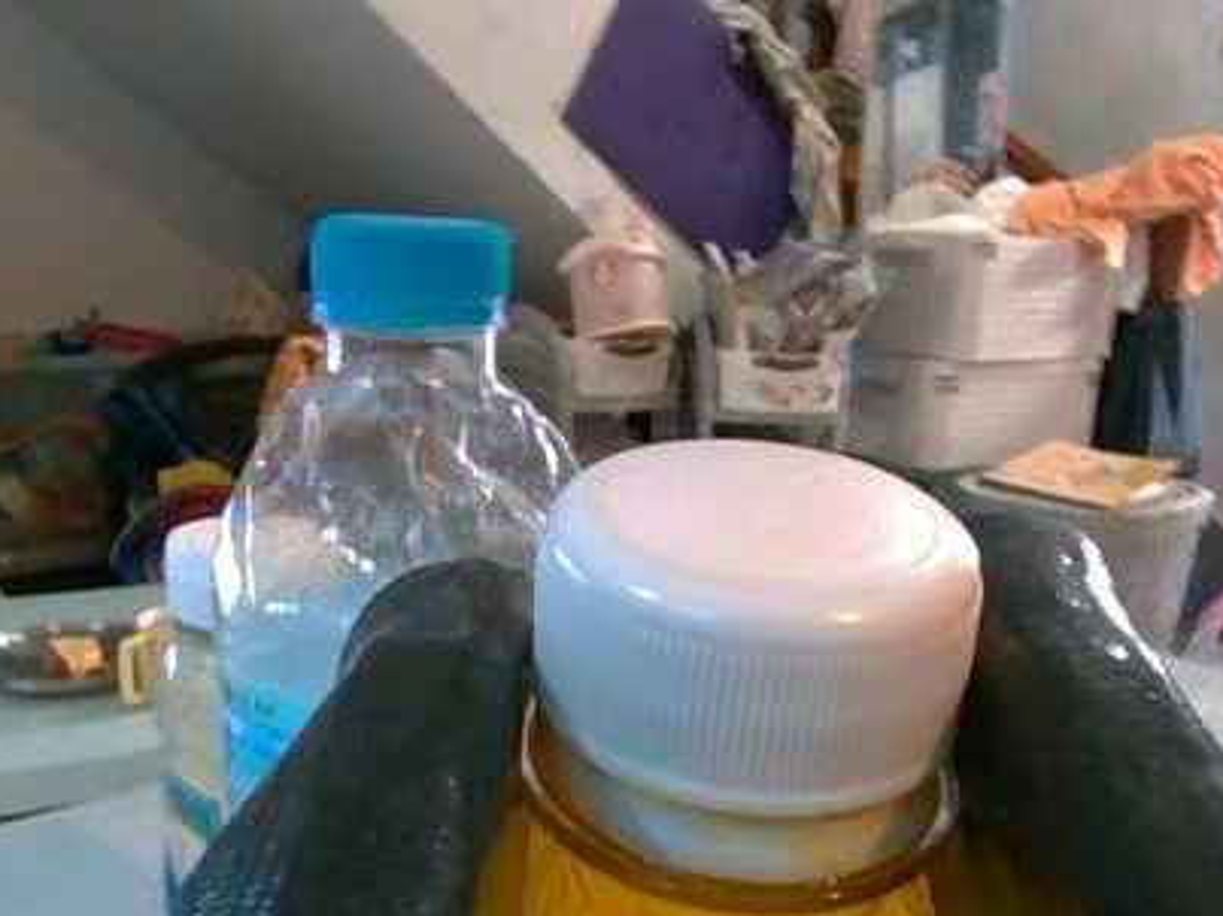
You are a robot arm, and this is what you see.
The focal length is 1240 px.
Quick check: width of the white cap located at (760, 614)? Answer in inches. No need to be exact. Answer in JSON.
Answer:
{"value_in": 1}
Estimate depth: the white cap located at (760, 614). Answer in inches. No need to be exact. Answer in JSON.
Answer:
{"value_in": 3}
